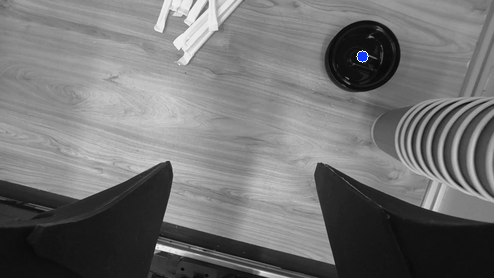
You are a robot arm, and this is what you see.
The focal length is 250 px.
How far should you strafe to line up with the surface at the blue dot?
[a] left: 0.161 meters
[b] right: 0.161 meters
b
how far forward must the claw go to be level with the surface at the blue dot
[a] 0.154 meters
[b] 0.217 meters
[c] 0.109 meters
b
